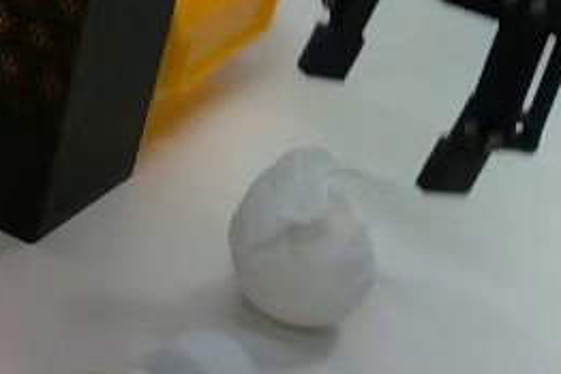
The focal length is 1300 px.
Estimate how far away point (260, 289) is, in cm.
43.2
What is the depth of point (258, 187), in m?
0.434
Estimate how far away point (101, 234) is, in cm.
46.5
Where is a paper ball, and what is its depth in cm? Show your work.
Position in the image: (305, 240)
Endpoints: (262, 173), (334, 323)
Span in the image = sqrt((334 - 262)^2 + (323 - 173)^2) = 166 px
Physical span: about 5.7 cm
Distance = focal length * physical span / span in the image = 1300 * 5.7 / 166 = 44.6 cm
